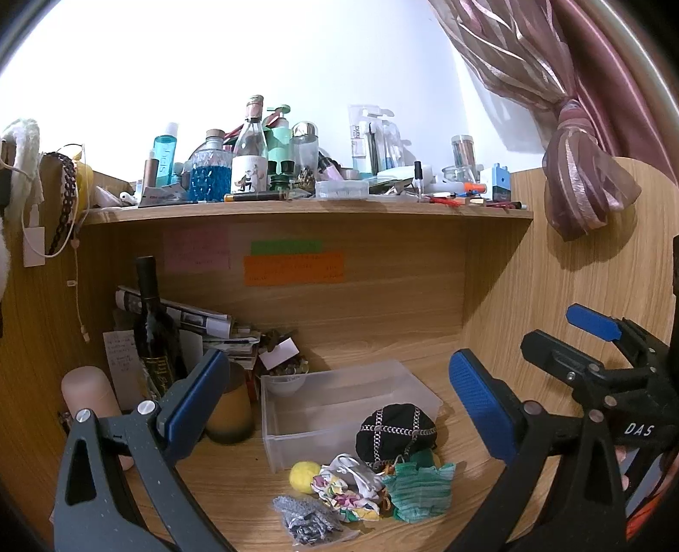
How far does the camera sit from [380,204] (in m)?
0.319

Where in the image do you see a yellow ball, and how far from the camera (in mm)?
[303, 474], 249 mm

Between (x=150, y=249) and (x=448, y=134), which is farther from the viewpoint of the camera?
(x=448, y=134)

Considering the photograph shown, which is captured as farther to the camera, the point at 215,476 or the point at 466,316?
the point at 466,316

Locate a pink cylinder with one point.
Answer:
(88, 394)

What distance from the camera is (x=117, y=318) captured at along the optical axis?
342 millimetres

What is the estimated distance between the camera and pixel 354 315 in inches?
22.23

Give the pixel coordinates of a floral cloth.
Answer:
(351, 487)

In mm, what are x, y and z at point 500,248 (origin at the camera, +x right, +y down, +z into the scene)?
(345, -59, 487)

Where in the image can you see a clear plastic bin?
(420, 392)

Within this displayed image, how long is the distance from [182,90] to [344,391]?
0.738 m

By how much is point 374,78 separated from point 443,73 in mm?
230

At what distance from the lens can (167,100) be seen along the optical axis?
0.407 metres

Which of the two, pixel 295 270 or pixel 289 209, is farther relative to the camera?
pixel 295 270

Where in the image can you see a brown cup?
(230, 411)

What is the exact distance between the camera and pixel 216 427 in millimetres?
311

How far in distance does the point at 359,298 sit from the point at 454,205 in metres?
0.291

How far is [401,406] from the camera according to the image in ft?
0.960

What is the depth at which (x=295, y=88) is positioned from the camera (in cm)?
47.4

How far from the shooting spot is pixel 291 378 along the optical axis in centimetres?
42.2

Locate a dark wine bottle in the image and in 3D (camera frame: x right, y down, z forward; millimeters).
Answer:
(153, 325), at (-244, 65, 279)

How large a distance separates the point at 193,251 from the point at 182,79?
42.1cm

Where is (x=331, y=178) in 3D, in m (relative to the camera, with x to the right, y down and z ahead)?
(-0.013, -0.163, 0.421)
